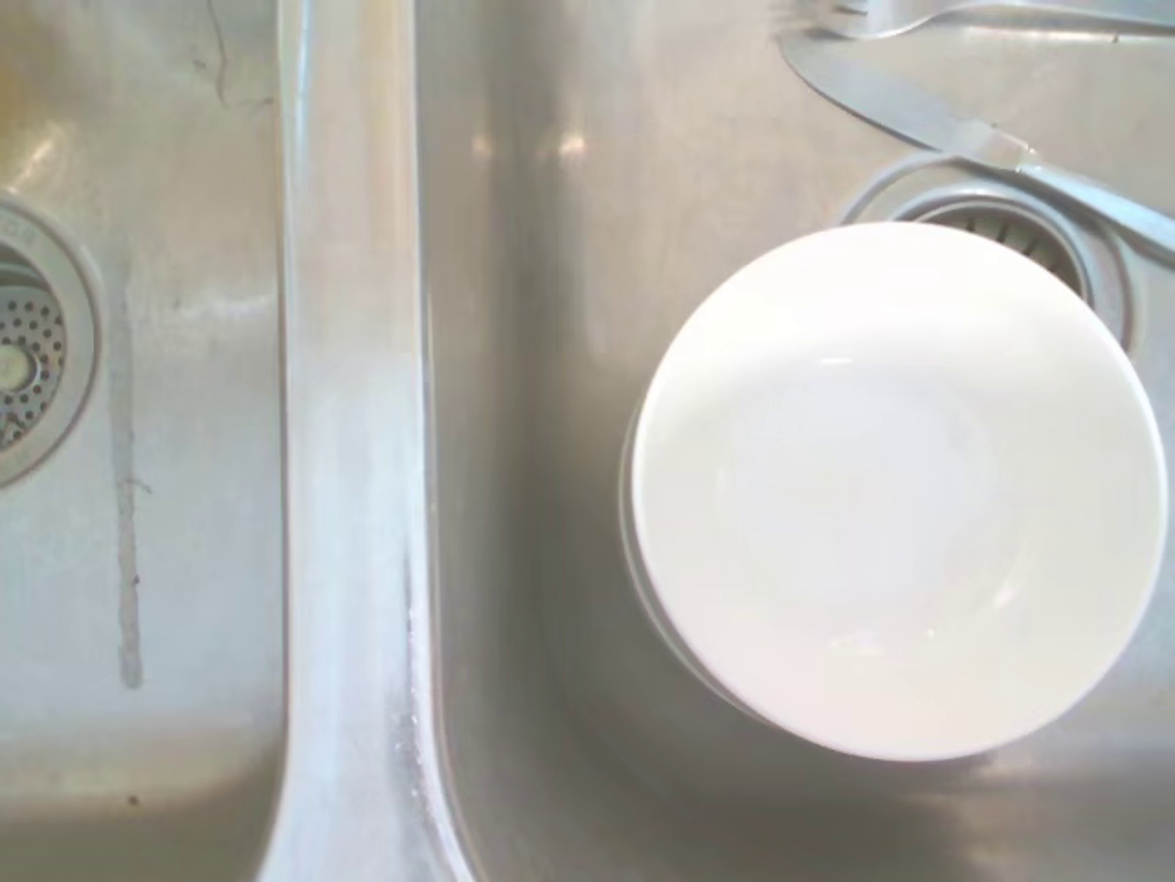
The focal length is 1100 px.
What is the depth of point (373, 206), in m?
0.216
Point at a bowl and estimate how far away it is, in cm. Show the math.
Position in the image: (902, 486)
Edges: (658, 369), (1142, 612)
Apparent span = √((1142 - 658)² + (612 - 369)²) = 542 px
Actual span ≈ 14.6 cm
Distance = focal length × actual span / apparent span = 1100 × 14.6 / 542 = 29.6 cm
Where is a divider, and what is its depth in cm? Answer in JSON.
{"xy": [351, 458], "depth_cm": 21.2}
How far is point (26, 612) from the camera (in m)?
0.394
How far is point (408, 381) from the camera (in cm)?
21.4
